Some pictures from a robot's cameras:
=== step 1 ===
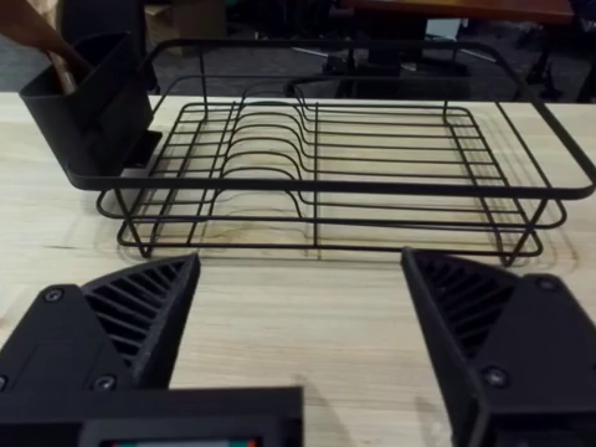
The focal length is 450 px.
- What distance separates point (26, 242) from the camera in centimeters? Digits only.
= 41.8
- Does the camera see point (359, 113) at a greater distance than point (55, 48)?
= yes
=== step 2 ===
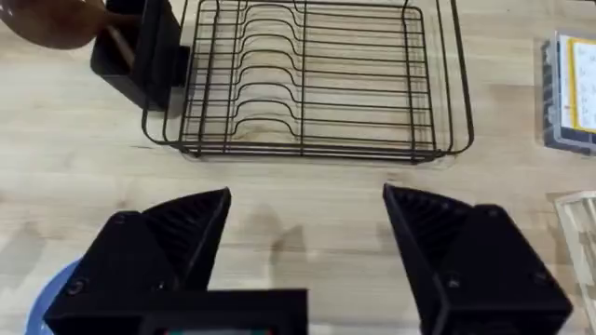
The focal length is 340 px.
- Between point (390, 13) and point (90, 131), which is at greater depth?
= point (390, 13)
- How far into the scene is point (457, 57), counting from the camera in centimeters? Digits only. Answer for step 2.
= 55.4
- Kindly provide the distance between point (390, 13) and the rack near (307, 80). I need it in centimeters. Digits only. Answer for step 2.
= 19.2
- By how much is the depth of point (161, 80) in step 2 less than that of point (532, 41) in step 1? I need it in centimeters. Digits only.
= 286.6
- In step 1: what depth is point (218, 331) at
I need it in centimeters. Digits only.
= 34.2
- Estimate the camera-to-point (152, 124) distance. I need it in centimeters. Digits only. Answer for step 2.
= 50.7
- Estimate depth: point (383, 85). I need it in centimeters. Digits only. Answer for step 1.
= 164.7
